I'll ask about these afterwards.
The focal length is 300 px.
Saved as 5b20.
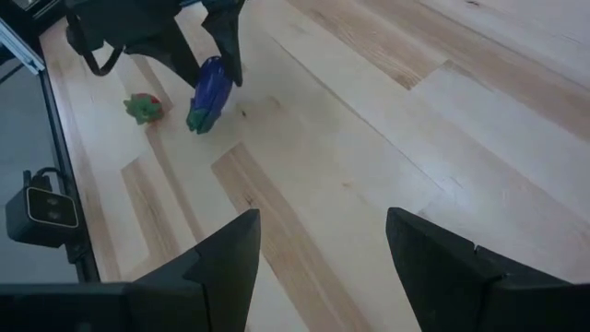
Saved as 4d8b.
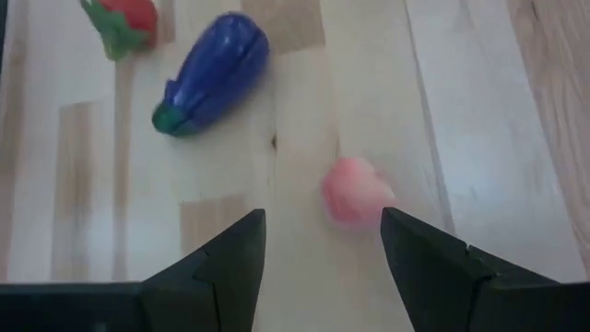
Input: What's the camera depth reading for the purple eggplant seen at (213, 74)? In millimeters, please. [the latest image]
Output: From where the picture was taken, the purple eggplant seen at (213, 74) is about 142 mm away.
